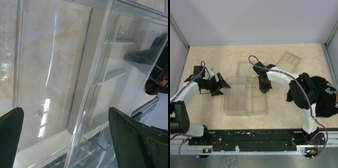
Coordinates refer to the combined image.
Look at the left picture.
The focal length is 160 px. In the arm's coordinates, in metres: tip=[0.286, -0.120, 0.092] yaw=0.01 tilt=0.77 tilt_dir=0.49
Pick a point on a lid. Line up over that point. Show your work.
Lid: at (53, 64)
Where the gripper would land: (21, 79)
Error right in the image ≈ 0.052 m
Error up in the image ≈ 0.006 m
Image right, in the arm's axes = (cos(yaw), sin(yaw)) = (cos(0.01), sin(0.01)) = (1.000, 0.010)
Image up, in the arm's axes = (-sin(yaw), cos(yaw)) = (-0.010, 1.000)
Move = error right × image right + error up × image up = 0.052 × (1.000, 0.010) + 0.006 × (-0.010, 1.000) = (0.052, 0.007) m
New position = tip + move = (0.286, -0.120) + (0.052, 0.007) = (0.338, -0.113) m
Distance to move = √(0.052² + 0.007²) = 0.052 m
Lined up already (within 0.02 m)? 0.052 ≥ 0.02, so no
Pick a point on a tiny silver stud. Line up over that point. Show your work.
Tiny silver stud: at (40, 112)
Where the gripper would land: (21, 79)
Error right in the image ≈ 0.026 m
Error up in the image ≈ -0.068 m
Image right, in the arm's axes = (cos(yaw), sin(yaw)) = (cos(0.01), sin(0.01)) = (1.000, 0.010)
Image up, in the arm's axes = (-sin(yaw), cos(yaw)) = (-0.010, 1.000)
Move = error right × image right + error up × image up = 0.026 × (1.000, 0.010) + (-0.068) × (-0.010, 1.000) = (0.027, -0.068) m
New position = tip + move = (0.286, -0.120) + (0.027, -0.068) = (0.313, -0.188) m
Distance to move = √(0.027² + (-0.068)²) = 0.073 m
Lined up already (within 0.02 m)? 0.073 ≥ 0.02, so no
